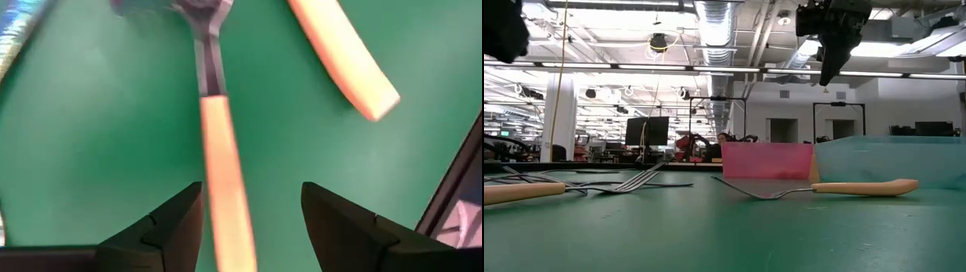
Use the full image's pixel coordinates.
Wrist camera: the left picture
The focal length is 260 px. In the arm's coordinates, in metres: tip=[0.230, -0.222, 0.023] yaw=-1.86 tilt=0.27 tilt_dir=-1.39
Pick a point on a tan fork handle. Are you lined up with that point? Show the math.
Tan fork handle: at (225, 178)
Going straight down, the gripper lands at: (249, 187)
Error right in the image ≈ -0.011 m
Error up in the image ≈ 0.005 m
Image right, in the arm's axes = (cos(yaw), sin(yaw)) = (cos(-1.86), sin(-1.86)) = (-0.285, -0.958)
Image up, in the arm's axes = (-sin(yaw), cos(yaw)) = (0.958, -0.285)
Move = error right · image right + error up · image up = -0.011 · (-0.285, -0.958) + 0.005 · (0.958, -0.285) = (0.008, 0.009) m
Goal = tip + move = (0.230, -0.222) + (0.008, 0.009) = (0.238, -0.213) m
Length of the move = √(0.008² + 0.009²) = 0.012 m
Lined up (within 0.02 m)? 0.012 < 0.02, so yes
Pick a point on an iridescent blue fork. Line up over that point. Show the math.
Iridescent blue fork: at (5, 56)
Going straight down, the gripper lands at: (249, 187)
Error right in the image ≈ -0.092 m
Error up in the image ≈ 0.056 m
Image right, in the arm's axes = (cos(yaw), sin(yaw)) = (cos(-1.86), sin(-1.86)) = (-0.285, -0.958)
Image up, in the arm's axes = (-sin(yaw), cos(yaw)) = (0.958, -0.285)
Move = error right · image right + error up · image up = -0.092 · (-0.285, -0.958) + 0.056 · (0.958, -0.285) = (0.080, 0.072) m
Goal = tip + move = (0.230, -0.222) + (0.080, 0.072) = (0.310, -0.150) m
Length of the move = √(0.080² + 0.072²) = 0.108 m
Lined up to begin with (within 0.02 m)? 0.108 ≥ 0.02, so no
